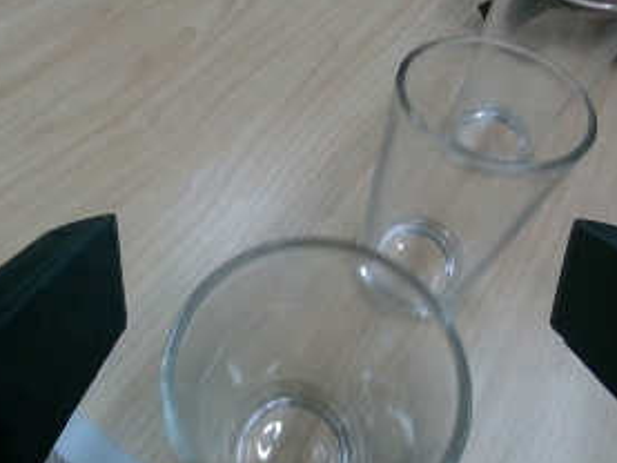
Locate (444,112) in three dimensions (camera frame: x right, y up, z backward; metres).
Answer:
(0.055, 0.048, -0.197)

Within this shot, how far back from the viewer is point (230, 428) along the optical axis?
0.611 ft

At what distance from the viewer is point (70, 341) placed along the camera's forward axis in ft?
0.248

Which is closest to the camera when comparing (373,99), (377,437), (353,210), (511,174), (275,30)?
(511,174)

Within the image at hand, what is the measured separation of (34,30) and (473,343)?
34.5 cm

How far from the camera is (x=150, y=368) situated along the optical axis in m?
0.206

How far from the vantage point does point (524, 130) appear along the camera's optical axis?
0.184 m

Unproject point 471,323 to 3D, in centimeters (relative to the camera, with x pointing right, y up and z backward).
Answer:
(7.6, -4.3, -23.0)

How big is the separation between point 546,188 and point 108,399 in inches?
7.16

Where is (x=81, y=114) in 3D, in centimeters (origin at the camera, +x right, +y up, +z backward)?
(-13.7, 7.1, -28.6)

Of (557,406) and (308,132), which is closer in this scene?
(557,406)

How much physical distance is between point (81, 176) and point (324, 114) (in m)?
0.147

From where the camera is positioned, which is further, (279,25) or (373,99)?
(279,25)

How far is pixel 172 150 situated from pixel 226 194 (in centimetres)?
4.6

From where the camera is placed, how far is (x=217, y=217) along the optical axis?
0.827ft

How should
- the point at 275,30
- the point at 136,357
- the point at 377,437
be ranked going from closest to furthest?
the point at 377,437 → the point at 136,357 → the point at 275,30

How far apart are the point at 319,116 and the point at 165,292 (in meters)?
0.145

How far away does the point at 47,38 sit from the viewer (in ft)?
1.063

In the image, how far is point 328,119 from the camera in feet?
0.985

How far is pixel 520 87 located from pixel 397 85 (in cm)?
5.5

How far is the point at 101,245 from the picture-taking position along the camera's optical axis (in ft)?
0.278

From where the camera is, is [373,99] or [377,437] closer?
[377,437]

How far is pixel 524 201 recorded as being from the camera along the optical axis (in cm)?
15.0
